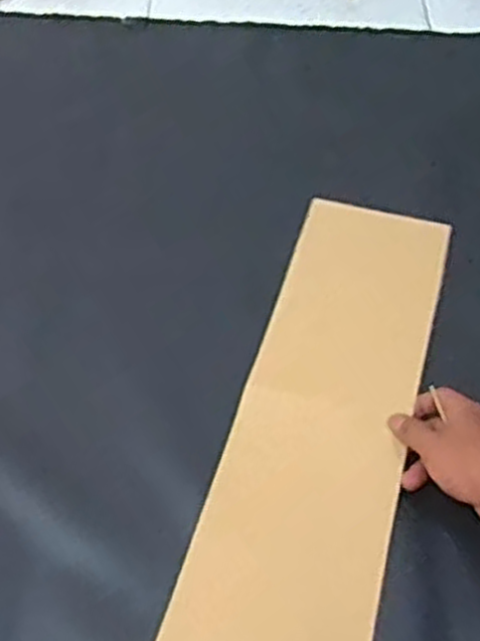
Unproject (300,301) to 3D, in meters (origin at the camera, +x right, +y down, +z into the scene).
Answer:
(0.061, -0.020, 0.785)

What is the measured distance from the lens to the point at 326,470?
677 millimetres

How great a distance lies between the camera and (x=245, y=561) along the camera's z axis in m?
0.632

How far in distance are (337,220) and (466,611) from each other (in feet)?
1.363

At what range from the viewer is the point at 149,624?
1.984 feet

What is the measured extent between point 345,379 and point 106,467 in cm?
22.6

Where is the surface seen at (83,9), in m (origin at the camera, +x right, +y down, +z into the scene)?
(-0.221, -0.443, 1.115)

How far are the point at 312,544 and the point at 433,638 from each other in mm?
114

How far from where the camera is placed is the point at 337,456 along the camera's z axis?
683 millimetres

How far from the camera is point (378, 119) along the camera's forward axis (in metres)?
1.052

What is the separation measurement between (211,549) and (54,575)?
4.80 inches

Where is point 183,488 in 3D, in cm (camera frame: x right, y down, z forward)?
(-4.6, 13.8, 66.9)

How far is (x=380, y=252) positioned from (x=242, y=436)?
0.257 meters

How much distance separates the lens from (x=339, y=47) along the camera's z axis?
3.514 feet

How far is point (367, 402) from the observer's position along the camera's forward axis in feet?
2.339

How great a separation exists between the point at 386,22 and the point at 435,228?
412 millimetres

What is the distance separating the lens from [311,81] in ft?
3.415

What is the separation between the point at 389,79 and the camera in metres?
1.070
